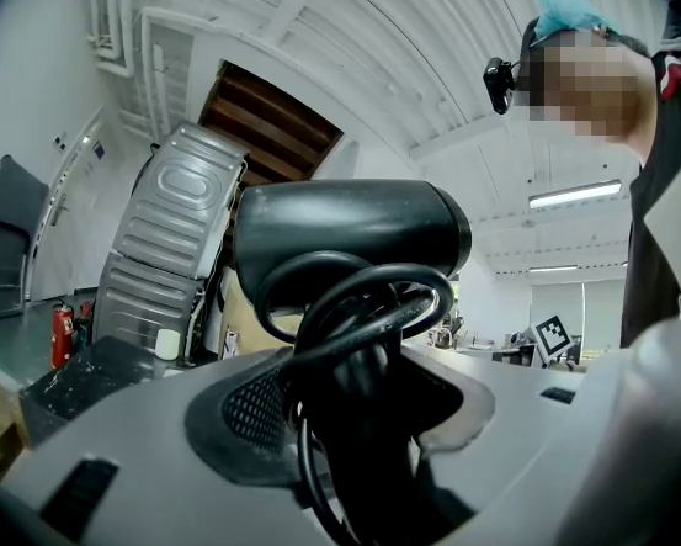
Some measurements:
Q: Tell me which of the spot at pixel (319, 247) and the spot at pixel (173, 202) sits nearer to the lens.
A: spot at pixel (319, 247)
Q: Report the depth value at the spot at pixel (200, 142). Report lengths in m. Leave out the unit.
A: 0.755
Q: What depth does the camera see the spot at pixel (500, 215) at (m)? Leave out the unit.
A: 2.341
